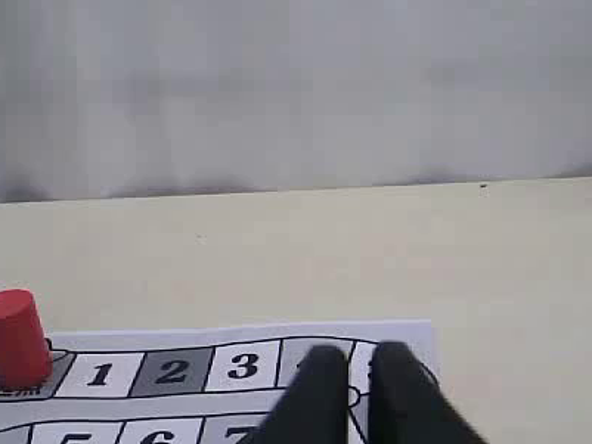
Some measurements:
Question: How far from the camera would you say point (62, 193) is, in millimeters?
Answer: 731 mm.

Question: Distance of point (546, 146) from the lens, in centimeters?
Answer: 69.0 cm.

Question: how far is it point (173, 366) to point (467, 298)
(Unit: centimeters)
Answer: 21.4 cm.

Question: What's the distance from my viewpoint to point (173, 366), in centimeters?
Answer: 48.2 cm.

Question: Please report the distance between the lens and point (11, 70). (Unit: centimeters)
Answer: 67.0 cm.

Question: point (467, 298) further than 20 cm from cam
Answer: Yes.

